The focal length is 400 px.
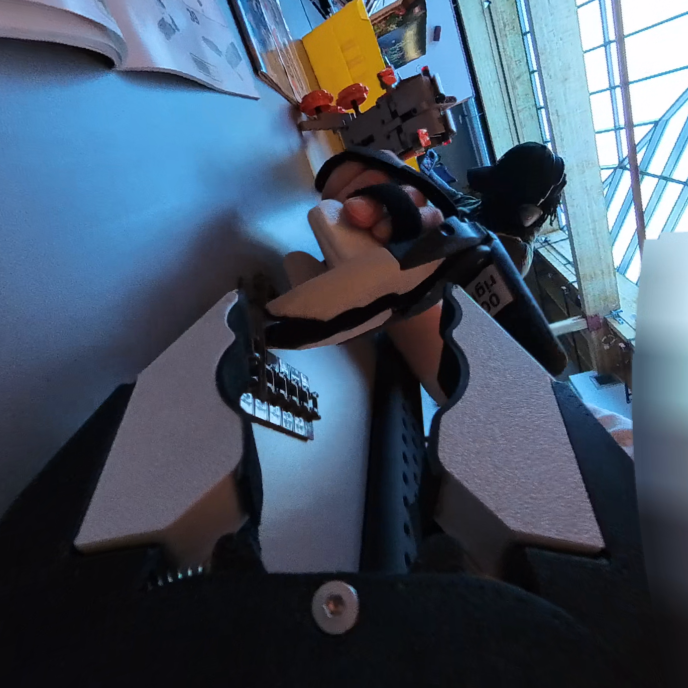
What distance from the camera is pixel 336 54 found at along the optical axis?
0.583 m

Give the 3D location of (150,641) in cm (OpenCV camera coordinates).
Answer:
(-2.2, 3.4, 5.0)

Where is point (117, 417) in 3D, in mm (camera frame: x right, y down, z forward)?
(-46, 14, 84)

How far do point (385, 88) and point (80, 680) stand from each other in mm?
442

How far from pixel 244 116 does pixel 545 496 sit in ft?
0.980

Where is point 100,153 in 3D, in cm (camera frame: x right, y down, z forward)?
(-8.5, -6.8, 14.0)

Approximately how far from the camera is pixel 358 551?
0.249 m

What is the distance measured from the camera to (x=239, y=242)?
0.712ft

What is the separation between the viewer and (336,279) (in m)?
0.178

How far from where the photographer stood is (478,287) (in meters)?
0.267

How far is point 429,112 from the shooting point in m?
0.399

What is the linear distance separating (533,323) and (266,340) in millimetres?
159

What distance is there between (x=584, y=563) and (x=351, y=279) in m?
0.138

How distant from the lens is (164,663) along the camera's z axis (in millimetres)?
48

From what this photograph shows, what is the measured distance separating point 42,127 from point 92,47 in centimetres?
4.0

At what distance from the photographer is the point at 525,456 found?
74 mm

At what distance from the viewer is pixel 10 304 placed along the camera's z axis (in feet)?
0.324

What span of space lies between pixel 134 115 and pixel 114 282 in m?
0.082
